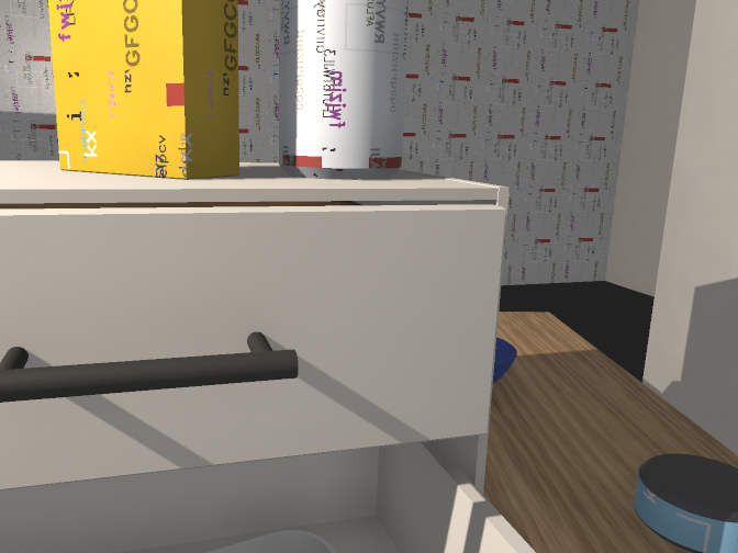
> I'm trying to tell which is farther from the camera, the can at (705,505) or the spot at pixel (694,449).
spot at pixel (694,449)
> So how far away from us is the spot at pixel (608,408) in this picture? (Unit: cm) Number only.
66.2
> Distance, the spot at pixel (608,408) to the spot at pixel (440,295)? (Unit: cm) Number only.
44.8
